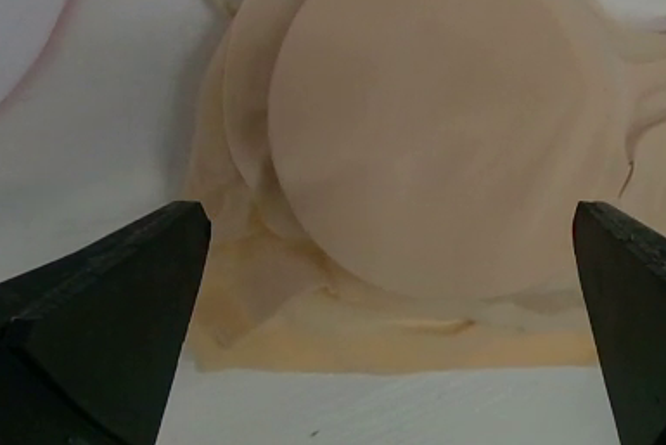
**Question:** Is the bra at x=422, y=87 inside 10 centimetres of the manipulator's finger tips? Yes or no?
**Answer:** Yes.

